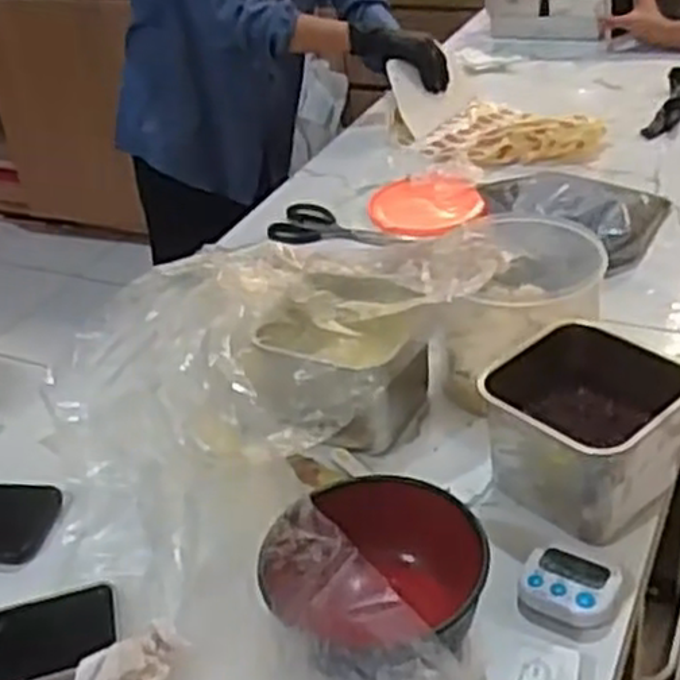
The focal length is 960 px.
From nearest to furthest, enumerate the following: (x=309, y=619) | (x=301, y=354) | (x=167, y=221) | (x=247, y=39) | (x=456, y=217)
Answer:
(x=309, y=619) → (x=301, y=354) → (x=456, y=217) → (x=247, y=39) → (x=167, y=221)

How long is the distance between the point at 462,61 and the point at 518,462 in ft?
3.473

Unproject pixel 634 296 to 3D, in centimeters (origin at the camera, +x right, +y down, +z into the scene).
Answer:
(32.6, -4.9, 105.4)

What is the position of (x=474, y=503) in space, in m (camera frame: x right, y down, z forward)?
(0.111, 0.135, 0.794)

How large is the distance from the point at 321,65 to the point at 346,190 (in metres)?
1.156

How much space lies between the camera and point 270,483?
67.5cm

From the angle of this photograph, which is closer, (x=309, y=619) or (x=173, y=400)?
(x=309, y=619)

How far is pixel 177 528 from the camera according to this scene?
28.13 inches

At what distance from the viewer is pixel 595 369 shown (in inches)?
30.79

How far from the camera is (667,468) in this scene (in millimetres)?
730

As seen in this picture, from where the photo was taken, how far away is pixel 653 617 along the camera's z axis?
90.8cm

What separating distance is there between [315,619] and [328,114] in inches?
77.33

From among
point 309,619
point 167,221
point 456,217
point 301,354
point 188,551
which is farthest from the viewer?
point 167,221

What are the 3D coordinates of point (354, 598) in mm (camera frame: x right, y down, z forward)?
(8, 144, 539)

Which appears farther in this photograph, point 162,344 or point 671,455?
point 162,344

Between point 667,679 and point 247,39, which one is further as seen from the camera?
point 247,39

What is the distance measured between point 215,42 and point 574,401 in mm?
946

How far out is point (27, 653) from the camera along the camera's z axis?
720 millimetres

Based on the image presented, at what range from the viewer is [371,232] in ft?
3.865

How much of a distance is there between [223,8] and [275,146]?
0.325 metres

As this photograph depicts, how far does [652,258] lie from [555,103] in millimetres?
712

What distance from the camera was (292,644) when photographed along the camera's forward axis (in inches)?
22.18

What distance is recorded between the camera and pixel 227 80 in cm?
155.3
